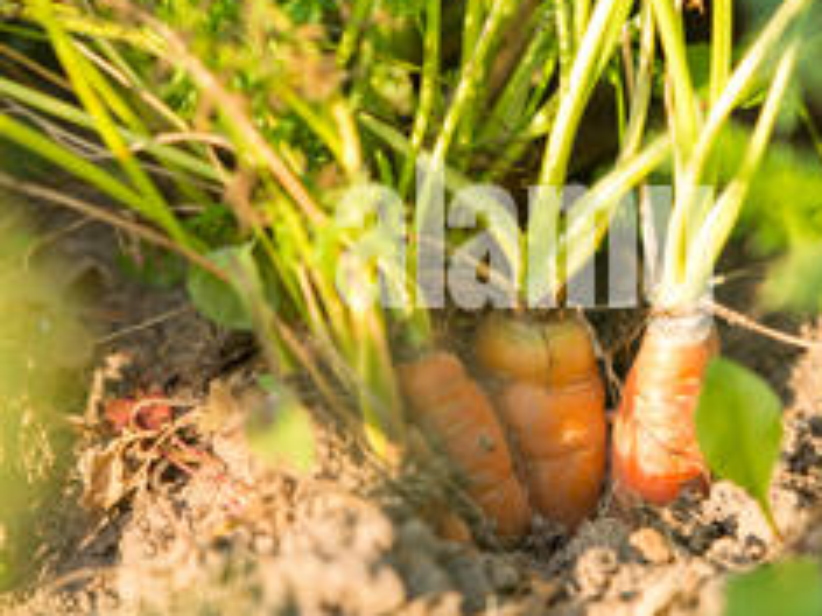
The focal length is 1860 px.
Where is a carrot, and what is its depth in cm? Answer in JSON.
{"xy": [550, 407], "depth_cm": 54.2}
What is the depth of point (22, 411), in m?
0.565
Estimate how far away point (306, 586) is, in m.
0.445
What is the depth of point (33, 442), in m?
0.564
